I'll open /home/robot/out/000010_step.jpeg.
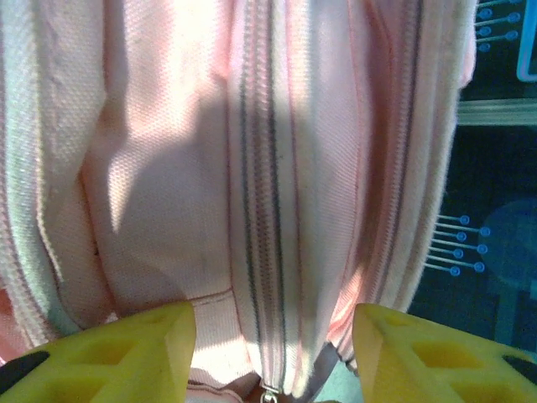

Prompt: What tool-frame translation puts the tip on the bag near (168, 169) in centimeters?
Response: The bag near (168, 169) is 2.5 centimetres left, 4.5 centimetres up and 0.4 centimetres forward.

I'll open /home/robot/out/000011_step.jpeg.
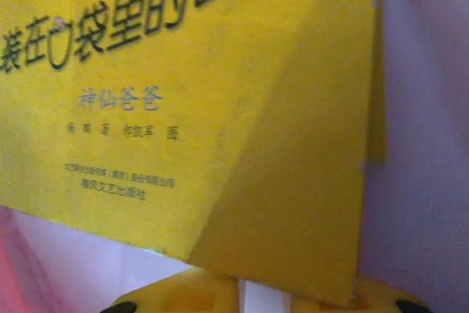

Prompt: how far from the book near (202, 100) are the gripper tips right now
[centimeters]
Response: My estimate: 5.2 centimetres.

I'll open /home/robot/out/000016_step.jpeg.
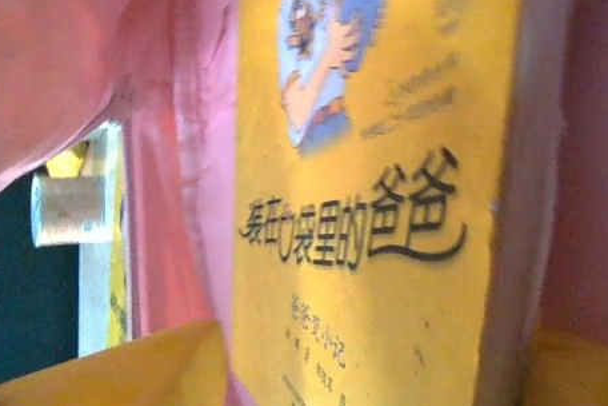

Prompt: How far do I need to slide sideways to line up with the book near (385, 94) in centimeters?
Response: Around 0.5 centimetres right.

